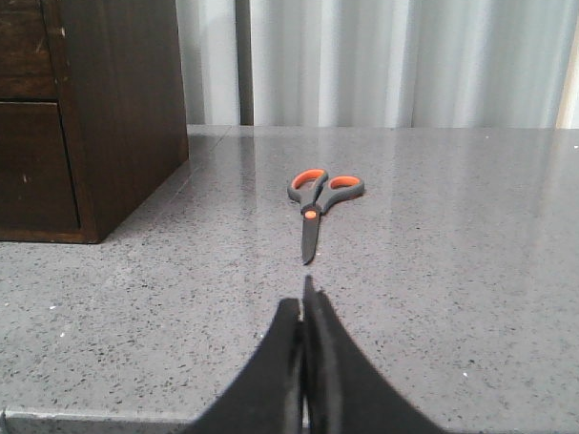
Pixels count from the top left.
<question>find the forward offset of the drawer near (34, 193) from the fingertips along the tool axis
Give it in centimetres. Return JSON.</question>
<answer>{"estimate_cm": 24.4}</answer>
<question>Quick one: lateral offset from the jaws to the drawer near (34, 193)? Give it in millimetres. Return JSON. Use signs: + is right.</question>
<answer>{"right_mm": -206}</answer>
